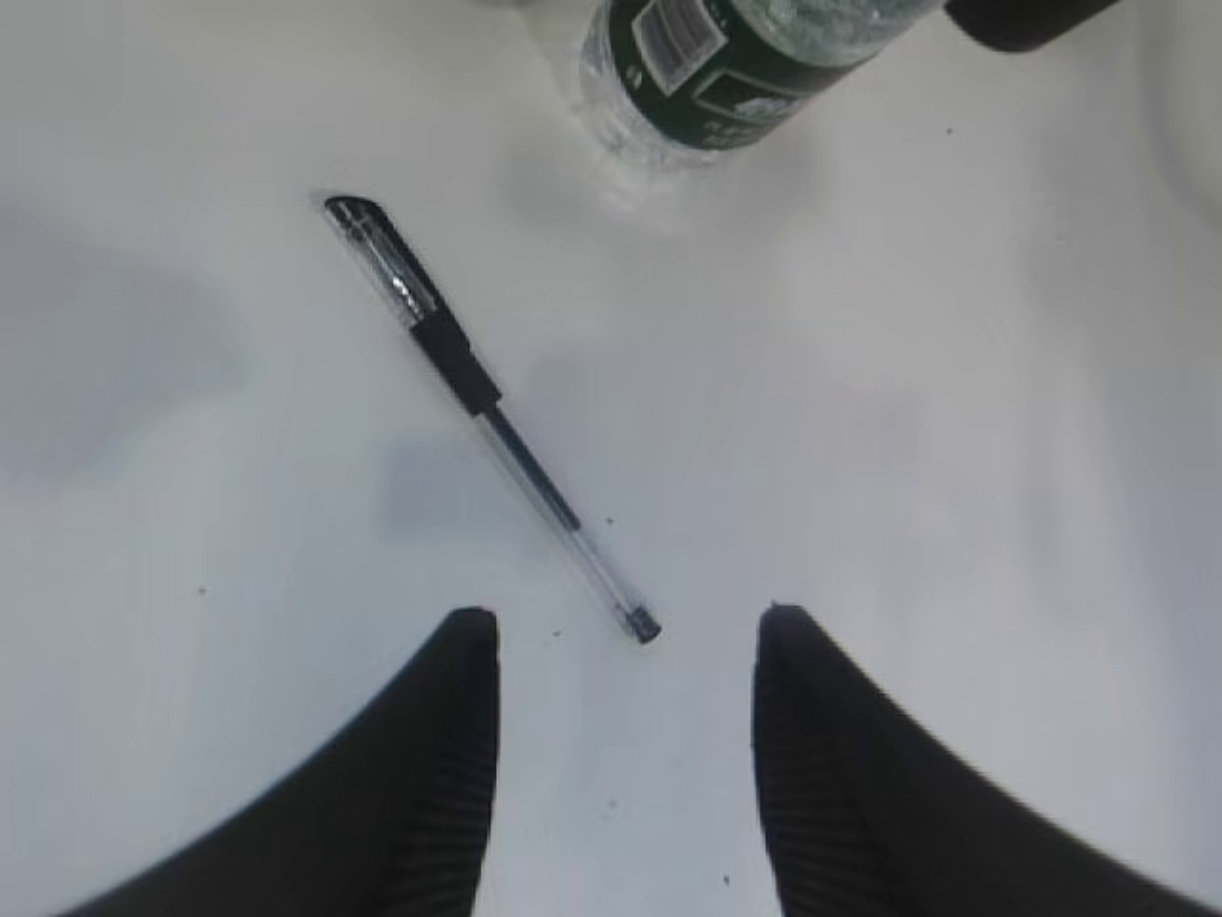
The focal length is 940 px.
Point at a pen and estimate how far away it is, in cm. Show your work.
Position in the image: (417, 304)
Endpoints: (344, 195), (642, 642)
Size in pixels = √((642 − 344)² + (642 − 195)²) = 537 px
Real size ≈ 15.1 cm
Depth = focal length × real size ÷ size in pixels = 940 × 15.1 ÷ 537 = 26.4 cm
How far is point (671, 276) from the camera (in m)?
0.295
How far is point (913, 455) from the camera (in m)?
0.330
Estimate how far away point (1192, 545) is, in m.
0.388
